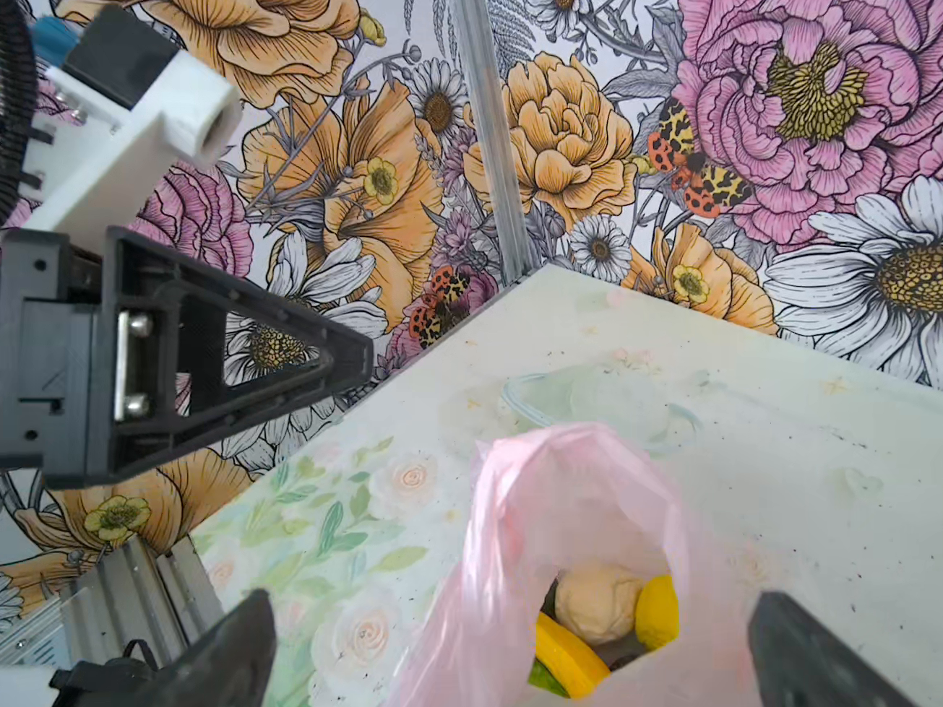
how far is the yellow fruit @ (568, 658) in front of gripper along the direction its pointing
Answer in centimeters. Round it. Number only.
17
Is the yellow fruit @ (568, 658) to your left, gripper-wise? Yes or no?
No
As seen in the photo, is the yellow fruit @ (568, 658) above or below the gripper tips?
Below
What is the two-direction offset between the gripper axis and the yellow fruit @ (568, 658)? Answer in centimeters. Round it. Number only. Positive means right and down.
[4, 28]
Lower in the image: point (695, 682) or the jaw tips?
Point (695, 682)
